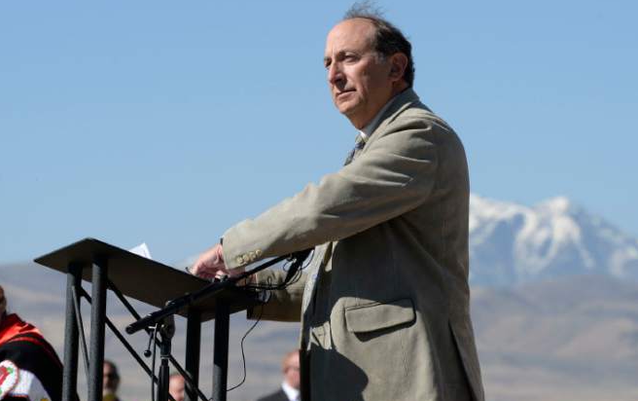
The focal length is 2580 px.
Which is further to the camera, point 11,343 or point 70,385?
point 11,343

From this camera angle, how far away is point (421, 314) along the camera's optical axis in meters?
7.45

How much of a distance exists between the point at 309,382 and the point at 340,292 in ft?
1.11

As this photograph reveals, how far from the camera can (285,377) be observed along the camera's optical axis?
64.3 ft

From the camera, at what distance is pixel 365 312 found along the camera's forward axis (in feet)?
24.6

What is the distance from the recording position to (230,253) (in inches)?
294

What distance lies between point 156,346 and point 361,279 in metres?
0.64

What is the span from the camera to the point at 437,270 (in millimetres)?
7568

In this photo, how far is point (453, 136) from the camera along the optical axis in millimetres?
7809

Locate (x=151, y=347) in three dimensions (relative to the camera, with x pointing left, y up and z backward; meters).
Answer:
(0.50, -0.44, -7.76)

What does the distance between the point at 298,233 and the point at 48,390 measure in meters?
2.13

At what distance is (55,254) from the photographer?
7.50m

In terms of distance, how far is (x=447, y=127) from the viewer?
7.82 metres

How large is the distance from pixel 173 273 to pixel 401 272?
67cm

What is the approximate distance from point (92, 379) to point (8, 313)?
2.86m

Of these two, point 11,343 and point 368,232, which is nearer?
point 368,232

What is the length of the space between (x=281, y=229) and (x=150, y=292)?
3.10 feet

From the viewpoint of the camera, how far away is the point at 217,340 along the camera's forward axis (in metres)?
7.84

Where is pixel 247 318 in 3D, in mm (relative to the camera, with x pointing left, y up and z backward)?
(236, -390, -8519)

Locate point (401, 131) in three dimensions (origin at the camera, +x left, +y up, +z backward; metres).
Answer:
(-0.24, 0.20, -7.60)
